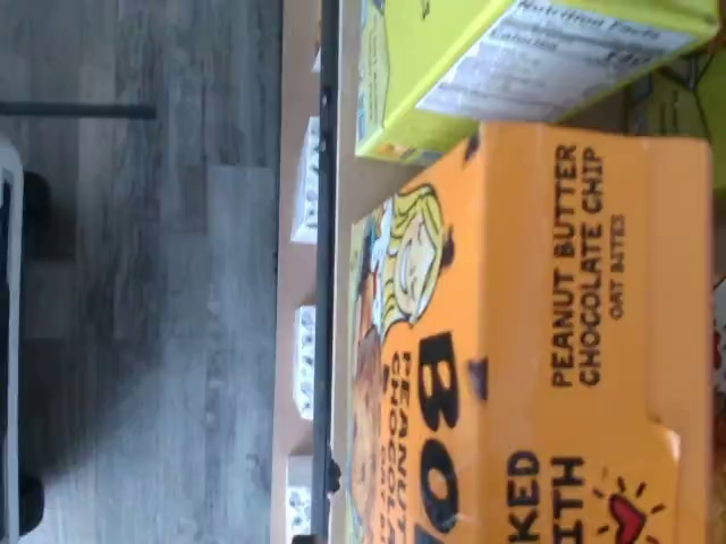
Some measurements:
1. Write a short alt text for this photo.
Close-up of snack boxes on a shelf above a grey floor, seen sideways.
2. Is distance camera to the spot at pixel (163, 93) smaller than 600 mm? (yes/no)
no
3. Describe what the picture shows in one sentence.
An orange box of peanut butter chocolate chip oat bites sits close to the camera beside a lime-green box, with a shelf edge and a grey wood-look floor to the left.
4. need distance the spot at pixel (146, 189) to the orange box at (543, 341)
910 mm
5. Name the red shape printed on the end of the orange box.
a heart
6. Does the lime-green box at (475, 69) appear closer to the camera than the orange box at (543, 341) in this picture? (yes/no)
no
